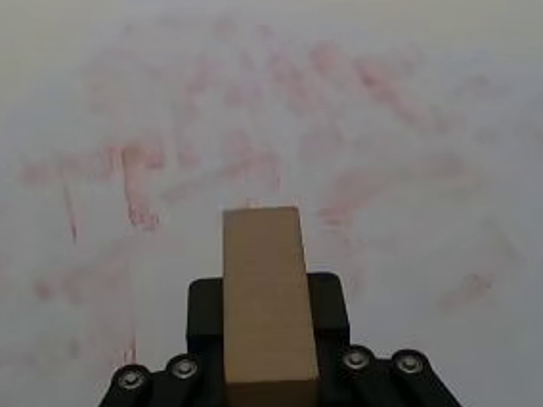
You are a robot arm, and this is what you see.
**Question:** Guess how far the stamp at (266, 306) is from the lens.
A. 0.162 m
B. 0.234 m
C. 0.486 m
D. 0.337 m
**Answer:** A

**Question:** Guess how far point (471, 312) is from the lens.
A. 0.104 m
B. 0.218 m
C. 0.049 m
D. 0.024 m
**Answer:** B

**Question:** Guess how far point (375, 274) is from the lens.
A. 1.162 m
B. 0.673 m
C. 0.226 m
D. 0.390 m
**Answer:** C

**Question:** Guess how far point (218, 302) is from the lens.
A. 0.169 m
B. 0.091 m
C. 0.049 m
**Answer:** A

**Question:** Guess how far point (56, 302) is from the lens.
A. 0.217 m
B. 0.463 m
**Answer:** A

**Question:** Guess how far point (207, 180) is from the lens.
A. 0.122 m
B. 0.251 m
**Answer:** B

